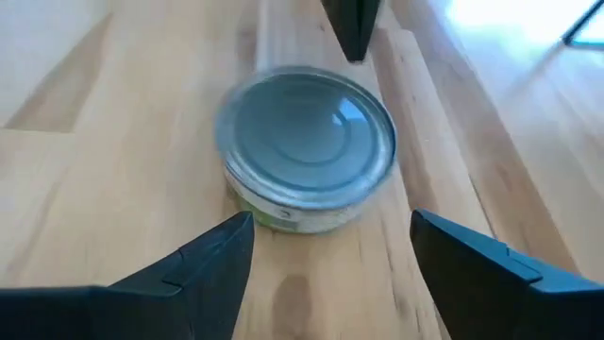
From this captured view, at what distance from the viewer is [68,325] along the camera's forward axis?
3.6cm

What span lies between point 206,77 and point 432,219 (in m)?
0.164

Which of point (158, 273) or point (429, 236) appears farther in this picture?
point (429, 236)

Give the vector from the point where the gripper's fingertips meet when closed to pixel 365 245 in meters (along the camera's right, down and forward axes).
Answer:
(0.018, 0.019, 0.042)

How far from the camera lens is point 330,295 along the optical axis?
13.5cm

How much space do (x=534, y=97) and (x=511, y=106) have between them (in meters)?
0.029

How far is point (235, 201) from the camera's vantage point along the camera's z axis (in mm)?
153

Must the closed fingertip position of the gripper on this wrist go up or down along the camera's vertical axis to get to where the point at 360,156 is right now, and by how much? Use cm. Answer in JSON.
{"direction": "up", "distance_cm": 2.5}

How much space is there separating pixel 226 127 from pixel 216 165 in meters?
0.033

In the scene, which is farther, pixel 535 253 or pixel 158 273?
pixel 535 253

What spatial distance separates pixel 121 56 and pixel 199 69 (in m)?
0.051

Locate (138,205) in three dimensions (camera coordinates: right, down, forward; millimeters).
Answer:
(-81, 17, 145)

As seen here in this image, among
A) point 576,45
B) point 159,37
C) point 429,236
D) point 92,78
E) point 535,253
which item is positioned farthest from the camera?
point 576,45

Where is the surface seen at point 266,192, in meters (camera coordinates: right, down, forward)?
(-0.017, 0.009, 0.123)

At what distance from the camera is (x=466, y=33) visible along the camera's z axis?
0.912 feet

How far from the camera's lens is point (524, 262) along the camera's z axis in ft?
0.222

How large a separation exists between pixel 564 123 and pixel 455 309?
0.224 meters

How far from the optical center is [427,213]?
10.1cm

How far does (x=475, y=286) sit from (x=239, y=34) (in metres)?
0.221

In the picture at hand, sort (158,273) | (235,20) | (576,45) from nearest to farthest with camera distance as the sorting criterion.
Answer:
1. (158,273)
2. (235,20)
3. (576,45)

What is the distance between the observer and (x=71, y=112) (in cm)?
16.7

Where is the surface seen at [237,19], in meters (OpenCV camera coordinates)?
(-0.055, -0.117, 0.237)

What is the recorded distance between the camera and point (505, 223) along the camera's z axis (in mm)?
170

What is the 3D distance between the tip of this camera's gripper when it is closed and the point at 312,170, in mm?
30

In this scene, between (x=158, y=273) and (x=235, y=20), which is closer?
(x=158, y=273)

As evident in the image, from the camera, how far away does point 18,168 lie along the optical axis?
14.5 centimetres

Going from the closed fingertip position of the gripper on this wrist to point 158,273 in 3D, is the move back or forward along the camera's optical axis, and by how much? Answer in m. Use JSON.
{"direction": "back", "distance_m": 0.046}
